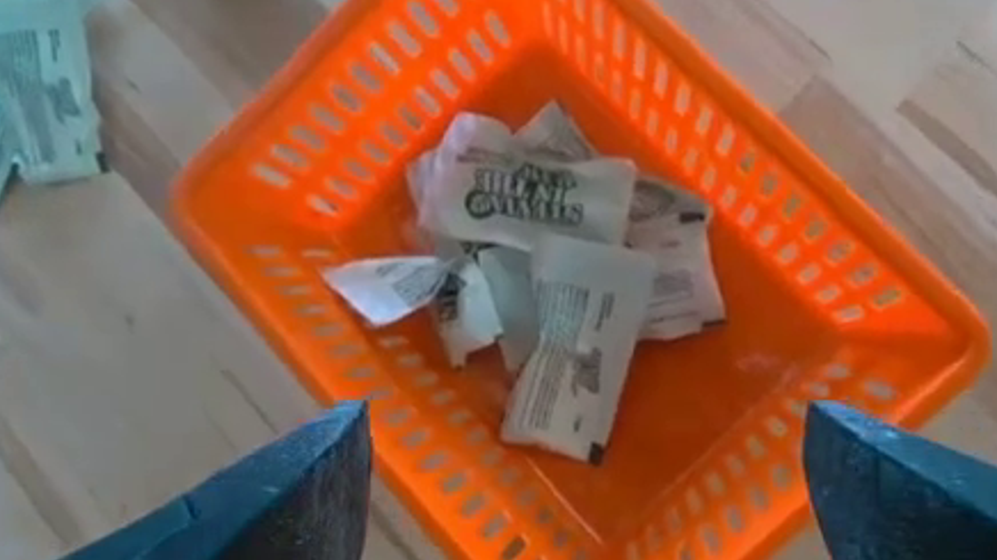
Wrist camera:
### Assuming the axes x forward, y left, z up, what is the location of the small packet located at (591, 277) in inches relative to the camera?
(7.8, -0.7, 0.3)

